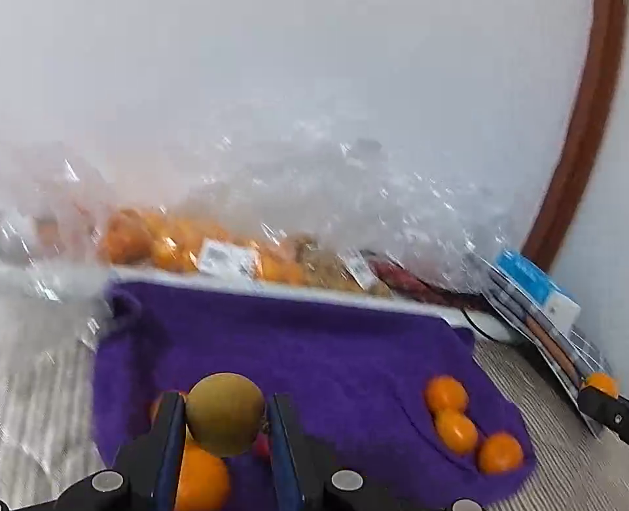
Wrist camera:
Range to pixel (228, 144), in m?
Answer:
approximately 0.454 m
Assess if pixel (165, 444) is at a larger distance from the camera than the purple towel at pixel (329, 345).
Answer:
no
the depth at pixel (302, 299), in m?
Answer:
approximately 0.371 m
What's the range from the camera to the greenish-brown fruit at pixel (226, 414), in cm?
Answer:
approximately 10.7 cm
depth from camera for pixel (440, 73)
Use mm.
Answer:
approximately 522 mm
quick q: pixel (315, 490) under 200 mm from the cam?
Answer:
yes
